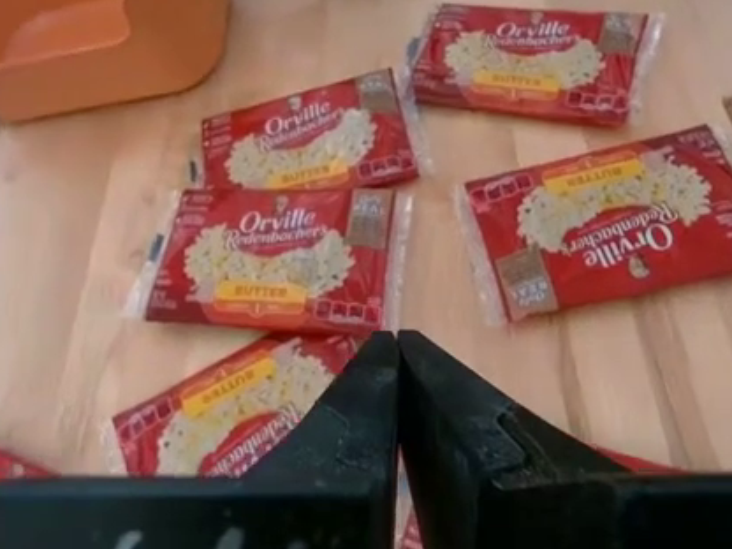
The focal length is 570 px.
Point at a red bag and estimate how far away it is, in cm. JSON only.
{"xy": [204, 428], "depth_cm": 34.3}
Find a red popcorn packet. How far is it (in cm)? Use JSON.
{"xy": [532, 62], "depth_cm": 42.0}
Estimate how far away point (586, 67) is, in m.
0.408
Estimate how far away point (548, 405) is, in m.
0.318
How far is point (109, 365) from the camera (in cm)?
39.6
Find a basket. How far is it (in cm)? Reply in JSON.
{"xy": [74, 25], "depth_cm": 58.7}
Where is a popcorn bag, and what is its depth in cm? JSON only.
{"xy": [333, 136], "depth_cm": 42.7}
